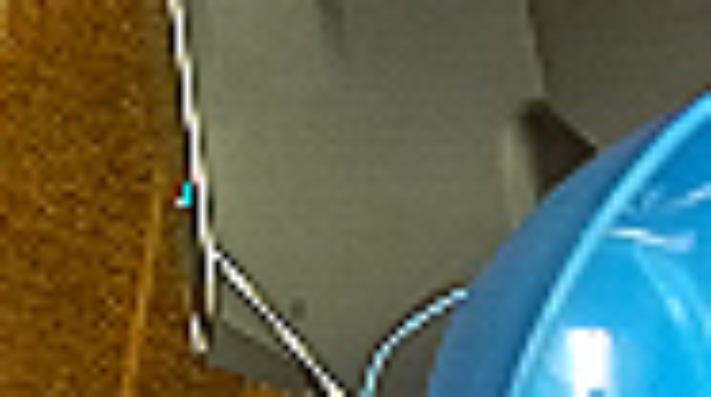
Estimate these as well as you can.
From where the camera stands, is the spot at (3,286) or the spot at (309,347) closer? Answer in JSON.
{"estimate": "spot at (309,347)"}
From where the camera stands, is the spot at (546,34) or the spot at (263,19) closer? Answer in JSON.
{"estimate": "spot at (263,19)"}
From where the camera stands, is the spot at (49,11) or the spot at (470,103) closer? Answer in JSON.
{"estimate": "spot at (470,103)"}
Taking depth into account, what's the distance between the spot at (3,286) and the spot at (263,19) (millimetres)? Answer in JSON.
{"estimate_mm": 429}
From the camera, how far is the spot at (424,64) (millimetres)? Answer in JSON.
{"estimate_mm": 435}
